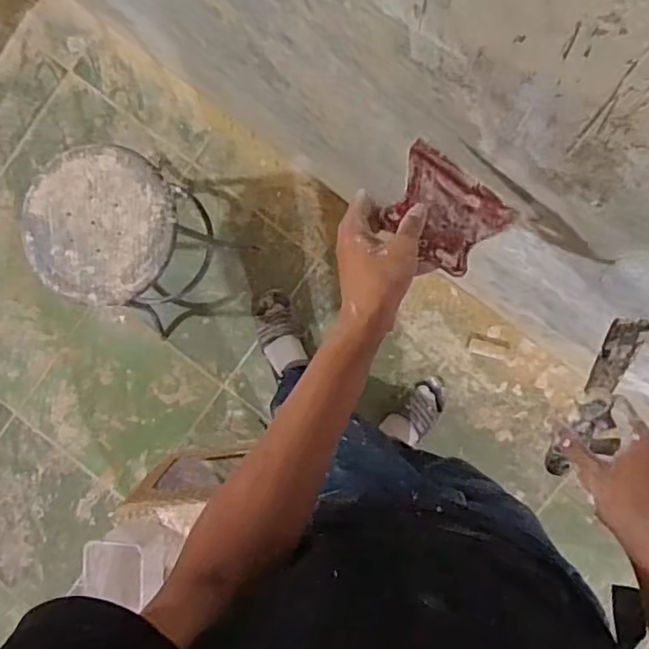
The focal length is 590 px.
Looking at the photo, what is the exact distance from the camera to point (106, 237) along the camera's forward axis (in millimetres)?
1071

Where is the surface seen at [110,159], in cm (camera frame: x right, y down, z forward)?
(-38.2, -29.2, 105.5)

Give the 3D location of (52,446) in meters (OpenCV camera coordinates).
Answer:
(-0.772, 0.345, 1.629)

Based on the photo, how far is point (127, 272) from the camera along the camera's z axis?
104.2cm

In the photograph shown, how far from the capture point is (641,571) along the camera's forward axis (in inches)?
19.13

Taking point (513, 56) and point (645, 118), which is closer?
point (645, 118)

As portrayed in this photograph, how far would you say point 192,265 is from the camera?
1445mm

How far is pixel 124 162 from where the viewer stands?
3.455ft

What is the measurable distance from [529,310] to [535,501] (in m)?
0.596

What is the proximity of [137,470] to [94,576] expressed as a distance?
0.560 metres

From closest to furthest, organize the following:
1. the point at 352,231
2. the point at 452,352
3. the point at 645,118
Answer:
the point at 645,118
the point at 352,231
the point at 452,352

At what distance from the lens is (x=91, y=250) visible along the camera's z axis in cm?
107.1

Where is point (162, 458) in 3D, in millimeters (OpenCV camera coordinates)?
(-451, 371, 1602)

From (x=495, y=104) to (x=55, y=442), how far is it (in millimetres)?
1533

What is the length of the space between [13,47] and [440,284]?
1.267 m

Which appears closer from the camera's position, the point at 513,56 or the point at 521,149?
the point at 513,56

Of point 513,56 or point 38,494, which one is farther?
point 38,494

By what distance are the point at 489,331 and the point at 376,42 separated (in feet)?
3.507

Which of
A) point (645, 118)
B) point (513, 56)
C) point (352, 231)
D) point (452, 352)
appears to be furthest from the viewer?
point (452, 352)

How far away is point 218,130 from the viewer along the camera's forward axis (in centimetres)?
155.4

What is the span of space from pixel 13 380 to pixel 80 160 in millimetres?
871

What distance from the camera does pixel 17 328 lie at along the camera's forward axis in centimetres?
160.6

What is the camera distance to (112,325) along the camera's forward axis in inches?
61.96
